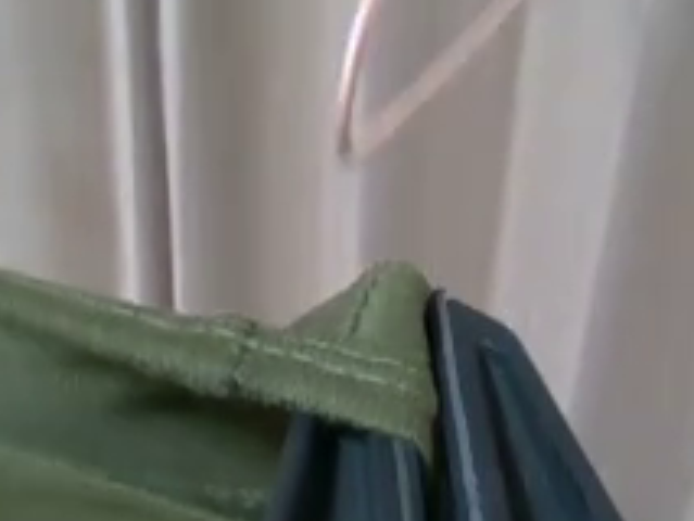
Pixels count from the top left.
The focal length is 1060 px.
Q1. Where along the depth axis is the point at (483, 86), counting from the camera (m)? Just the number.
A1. 0.735

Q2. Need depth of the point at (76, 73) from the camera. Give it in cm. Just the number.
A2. 86.6

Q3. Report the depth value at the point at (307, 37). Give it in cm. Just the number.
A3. 77.3

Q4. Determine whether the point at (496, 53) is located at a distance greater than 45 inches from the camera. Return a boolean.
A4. false

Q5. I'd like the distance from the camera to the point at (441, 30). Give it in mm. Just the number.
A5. 727

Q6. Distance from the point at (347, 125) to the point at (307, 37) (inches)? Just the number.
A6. 2.7

